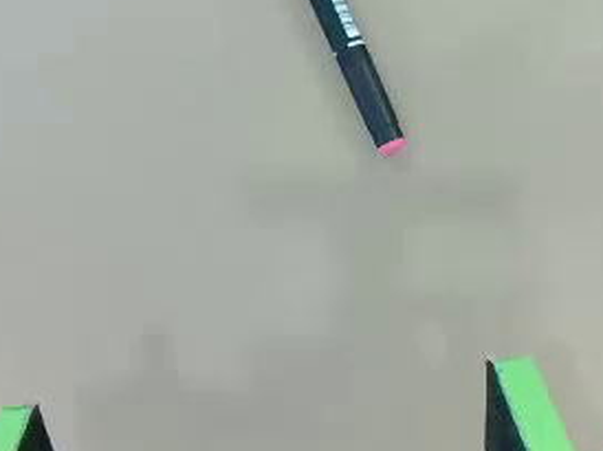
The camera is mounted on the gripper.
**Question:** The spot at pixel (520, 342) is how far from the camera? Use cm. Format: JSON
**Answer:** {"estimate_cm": 24.4}

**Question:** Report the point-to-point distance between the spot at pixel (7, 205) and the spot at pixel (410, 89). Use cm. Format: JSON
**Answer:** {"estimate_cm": 14.2}

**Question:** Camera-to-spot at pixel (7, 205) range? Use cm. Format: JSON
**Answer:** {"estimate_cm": 26.4}

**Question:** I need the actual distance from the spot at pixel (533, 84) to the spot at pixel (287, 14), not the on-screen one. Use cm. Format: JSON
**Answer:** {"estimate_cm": 8.4}

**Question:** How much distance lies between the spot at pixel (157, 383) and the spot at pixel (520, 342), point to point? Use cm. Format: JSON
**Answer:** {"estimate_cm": 11.7}

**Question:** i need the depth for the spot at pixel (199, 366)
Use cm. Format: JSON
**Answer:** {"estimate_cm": 25.5}

